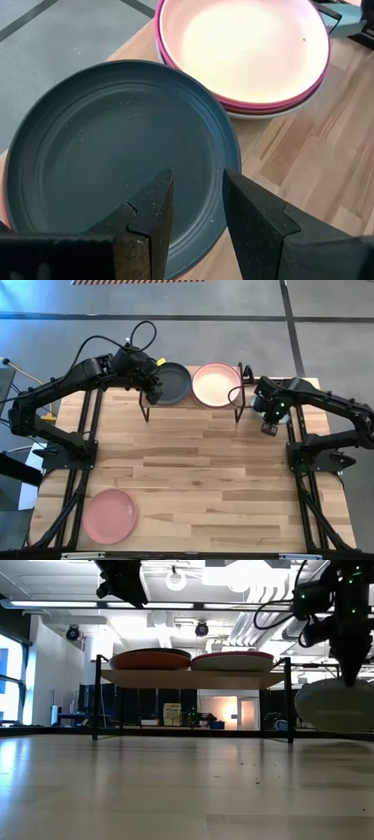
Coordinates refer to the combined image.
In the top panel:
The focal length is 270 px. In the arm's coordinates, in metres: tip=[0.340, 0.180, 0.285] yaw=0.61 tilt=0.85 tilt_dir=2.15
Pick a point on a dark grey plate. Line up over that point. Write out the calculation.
Dark grey plate: pixel (118, 149)
Where the gripper would land: (185, 229)
Gap right in the picture ~ -0.061 m
Gap up in the picture ~ 0.070 m
Picture right, in the arm's axes = (cos(yaw), sin(yaw)) = (cos(0.61), sin(0.61)) = (0.820, 0.573)
Picture up, in the arm's axes = (-sin(yaw), cos(yaw)) = (-0.573, 0.820)
Move = gap right * picture right + gap up * picture up = -0.061 * (0.820, 0.573) + 0.070 * (-0.573, 0.820) = (-0.090, 0.022) m
Target = tip + move = (0.340, 0.180) + (-0.090, 0.022) = (0.250, 0.202) m
Distance to move = sqrt((-0.090)**2 + 0.022**2) = 0.093 m
Already lined up (within 0.02 m)? 0.093 >= 0.02, so no
